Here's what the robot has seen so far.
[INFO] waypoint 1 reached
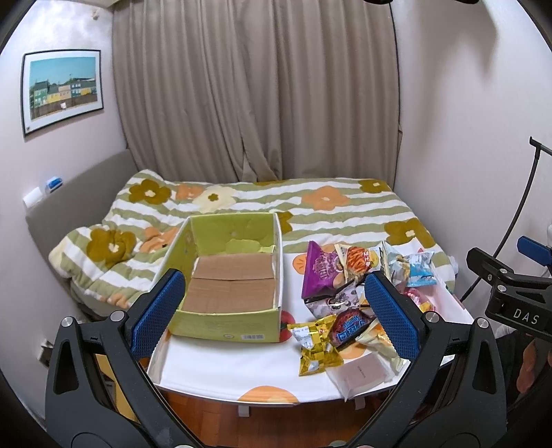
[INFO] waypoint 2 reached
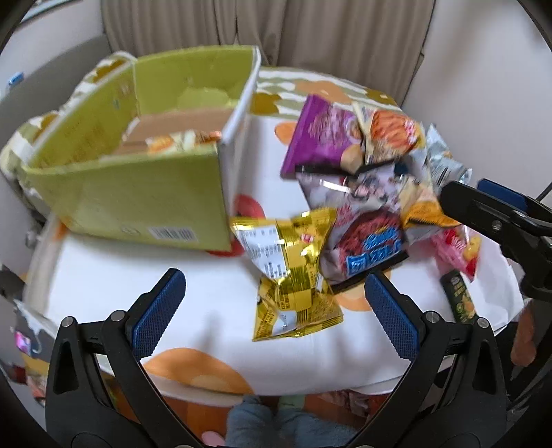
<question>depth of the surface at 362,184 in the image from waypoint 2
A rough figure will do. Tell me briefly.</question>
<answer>The depth is 184 millimeters.</answer>
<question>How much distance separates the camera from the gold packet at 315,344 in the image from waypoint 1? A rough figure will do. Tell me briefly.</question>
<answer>Depth: 298 millimeters.</answer>
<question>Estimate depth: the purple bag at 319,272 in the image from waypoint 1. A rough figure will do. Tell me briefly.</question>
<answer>Around 459 millimeters.</answer>
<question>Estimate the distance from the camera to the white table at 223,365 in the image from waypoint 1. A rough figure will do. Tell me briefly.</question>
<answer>328 millimeters.</answer>
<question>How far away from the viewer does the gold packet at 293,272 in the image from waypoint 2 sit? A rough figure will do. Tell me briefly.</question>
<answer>Depth: 155 millimeters.</answer>
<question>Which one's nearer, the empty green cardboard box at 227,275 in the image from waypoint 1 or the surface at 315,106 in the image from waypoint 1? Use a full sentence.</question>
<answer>The empty green cardboard box at 227,275 in the image from waypoint 1 is nearer.</answer>
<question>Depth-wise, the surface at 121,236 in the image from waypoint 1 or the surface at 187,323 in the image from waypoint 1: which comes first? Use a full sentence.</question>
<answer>The surface at 187,323 in the image from waypoint 1 is in front.</answer>
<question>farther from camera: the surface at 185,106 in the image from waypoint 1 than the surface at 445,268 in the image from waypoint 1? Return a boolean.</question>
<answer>true</answer>
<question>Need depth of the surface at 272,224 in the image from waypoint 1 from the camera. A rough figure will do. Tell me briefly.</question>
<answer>About 572 millimeters from the camera.</answer>
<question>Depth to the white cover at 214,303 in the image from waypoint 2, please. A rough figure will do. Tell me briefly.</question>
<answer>Somewhere near 185 millimeters.</answer>
